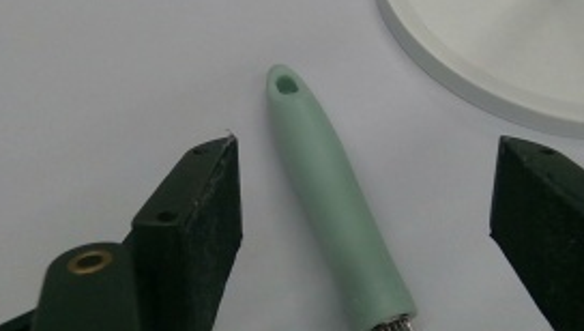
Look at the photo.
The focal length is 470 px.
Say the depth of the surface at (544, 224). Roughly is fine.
The surface at (544, 224) has a depth from the camera of 8 cm.
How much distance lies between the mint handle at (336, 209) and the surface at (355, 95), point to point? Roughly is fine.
The Euclidean distance from the mint handle at (336, 209) to the surface at (355, 95) measures 7 cm.
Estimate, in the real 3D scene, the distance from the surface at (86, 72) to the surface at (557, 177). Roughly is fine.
Taking depth into account, the surface at (86, 72) and the surface at (557, 177) are 22 cm apart.
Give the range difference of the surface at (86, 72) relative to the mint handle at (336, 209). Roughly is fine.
From the viewpoint, the surface at (86, 72) is farther than the mint handle at (336, 209) by approximately 6 cm.
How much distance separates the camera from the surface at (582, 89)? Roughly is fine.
Measured from the camera, the surface at (582, 89) is 22 cm away.
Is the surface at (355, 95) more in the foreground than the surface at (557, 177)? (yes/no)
No.
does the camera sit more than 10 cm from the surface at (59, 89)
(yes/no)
Yes.
